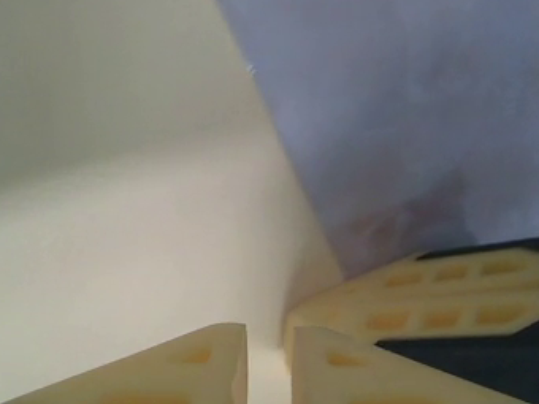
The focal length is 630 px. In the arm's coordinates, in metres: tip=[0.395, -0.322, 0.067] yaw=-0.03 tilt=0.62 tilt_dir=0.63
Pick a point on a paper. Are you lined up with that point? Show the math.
Paper: at (57, 187)
Where the gripper would land if it went straight down: (160, 263)
Error right in the image: about -0.022 m
Error up in the image: about 0.018 m
Image right, in the arm's axes = (cos(yaw), sin(yaw)) = (cos(-0.03), sin(-0.03)) = (1.000, -0.030)
Image up, in the arm's axes = (-sin(yaw), cos(yaw)) = (0.030, 1.000)
Move = error right * image right + error up * image up = -0.022 * (1.000, -0.030) + 0.018 * (0.030, 1.000) = (-0.021, 0.019) m
Goal = tip + move = (0.395, -0.322) + (-0.021, 0.019) = (0.374, -0.303) m
Distance to move = sqrt((-0.021)^2 + 0.019^2) = 0.028 m
Lined up (within 0.02 m)? 0.028 >= 0.02, so no
